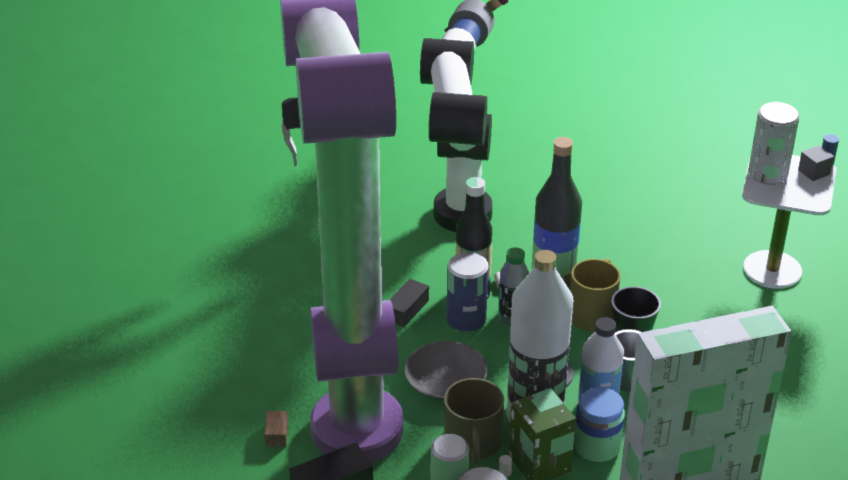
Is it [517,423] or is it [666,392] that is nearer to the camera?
[666,392]

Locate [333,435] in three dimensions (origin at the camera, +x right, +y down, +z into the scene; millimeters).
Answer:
(-134, 290, 2169)

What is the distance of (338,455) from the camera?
6.924 feet

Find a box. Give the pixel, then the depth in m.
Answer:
(705, 398), 2.003 m

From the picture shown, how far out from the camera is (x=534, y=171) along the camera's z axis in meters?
2.757

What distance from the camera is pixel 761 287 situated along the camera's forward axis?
98.10 inches

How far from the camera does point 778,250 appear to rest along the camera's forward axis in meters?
2.483

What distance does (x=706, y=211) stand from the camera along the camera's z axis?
8.727 feet

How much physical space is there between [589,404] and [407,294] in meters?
0.423

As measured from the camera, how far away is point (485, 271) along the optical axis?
2338mm

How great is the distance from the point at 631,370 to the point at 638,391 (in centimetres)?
25.3

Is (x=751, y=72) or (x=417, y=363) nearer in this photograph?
(x=417, y=363)

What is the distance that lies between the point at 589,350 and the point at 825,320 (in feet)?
1.606

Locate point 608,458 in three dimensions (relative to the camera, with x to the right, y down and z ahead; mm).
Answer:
(273, 324, 2167)

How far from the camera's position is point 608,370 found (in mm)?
2175

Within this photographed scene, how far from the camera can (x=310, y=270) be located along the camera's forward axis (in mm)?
2526

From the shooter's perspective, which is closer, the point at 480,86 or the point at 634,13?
the point at 480,86

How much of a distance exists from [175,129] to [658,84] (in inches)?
38.67
